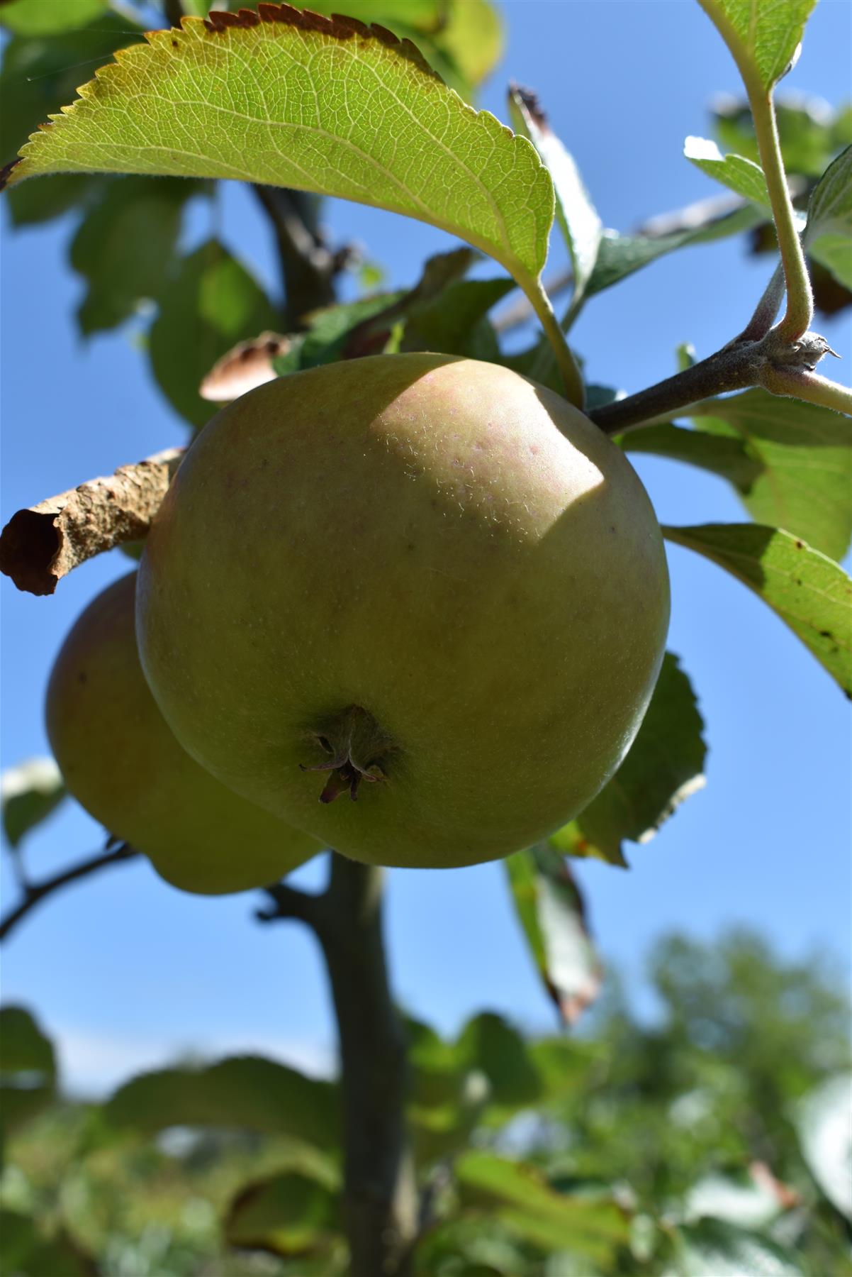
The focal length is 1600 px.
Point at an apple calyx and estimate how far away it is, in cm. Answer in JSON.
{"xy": [349, 753], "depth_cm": 22.1}
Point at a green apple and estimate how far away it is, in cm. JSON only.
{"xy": [405, 606], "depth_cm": 20.7}
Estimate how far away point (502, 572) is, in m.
0.208
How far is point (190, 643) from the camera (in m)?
0.220
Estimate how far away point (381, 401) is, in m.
0.217
